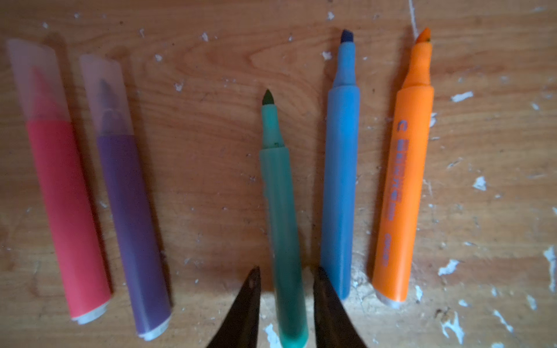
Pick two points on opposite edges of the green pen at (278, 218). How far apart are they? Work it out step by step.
Actual span ≈ 1.3 cm
Opposite edges: (269, 220), (296, 217)
Span in pixels = √((296 - 269)² + (220 - 217)²) = 27 px
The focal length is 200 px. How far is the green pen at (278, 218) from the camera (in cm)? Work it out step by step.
Depth = focal length · actual span / span in pixels = 200 · 1.3 / 27 = 9.6 cm
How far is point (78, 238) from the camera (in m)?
0.100
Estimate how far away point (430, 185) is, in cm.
10.3
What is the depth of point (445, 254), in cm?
10.5
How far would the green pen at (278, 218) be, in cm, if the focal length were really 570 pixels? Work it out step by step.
Depth = focal length · actual span / span in pixels = 570 · 1.3 / 27 = 27.4 cm
